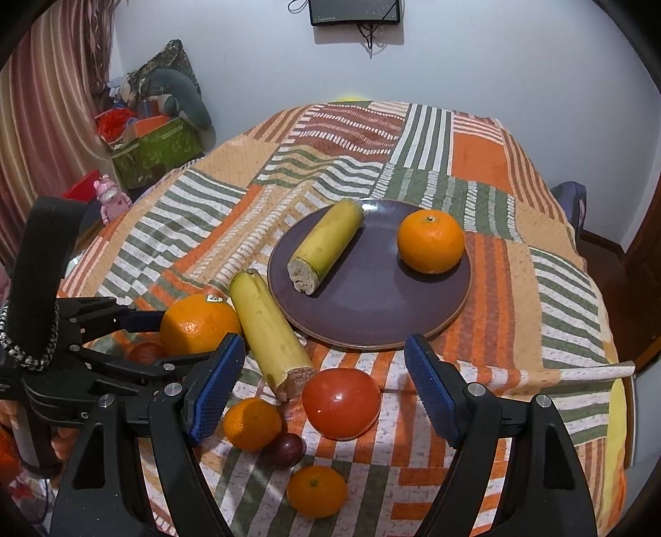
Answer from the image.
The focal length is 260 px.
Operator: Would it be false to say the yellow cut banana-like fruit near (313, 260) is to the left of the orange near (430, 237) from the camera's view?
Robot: no
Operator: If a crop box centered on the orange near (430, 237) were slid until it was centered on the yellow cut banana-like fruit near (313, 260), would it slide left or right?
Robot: left
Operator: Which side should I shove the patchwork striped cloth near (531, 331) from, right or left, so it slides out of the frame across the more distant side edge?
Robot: right
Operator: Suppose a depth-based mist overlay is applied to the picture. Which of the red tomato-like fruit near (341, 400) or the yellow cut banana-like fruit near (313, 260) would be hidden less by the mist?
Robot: the red tomato-like fruit
